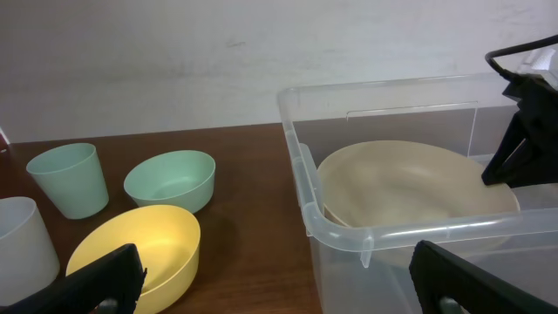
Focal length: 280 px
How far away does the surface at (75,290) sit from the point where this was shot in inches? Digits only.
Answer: 2.6
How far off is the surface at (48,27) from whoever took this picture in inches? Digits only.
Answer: 20.3
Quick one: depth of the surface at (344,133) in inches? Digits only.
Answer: 16.1
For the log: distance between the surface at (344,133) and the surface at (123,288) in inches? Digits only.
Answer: 14.3
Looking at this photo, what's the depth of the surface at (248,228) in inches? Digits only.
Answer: 13.6
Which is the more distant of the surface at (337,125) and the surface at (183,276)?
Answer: surface at (337,125)
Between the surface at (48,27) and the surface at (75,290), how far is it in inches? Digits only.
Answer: 25.6
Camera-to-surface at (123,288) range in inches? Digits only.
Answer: 3.3
